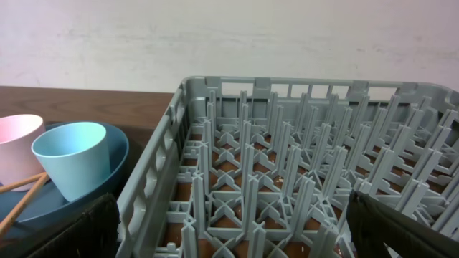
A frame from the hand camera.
Would the pink cup survive a crop that discards everything to the right of the gripper?
Yes

If the arm jogs its gripper a bit to the right in the camera image, does that move it toward or away from the pink cup?
Away from

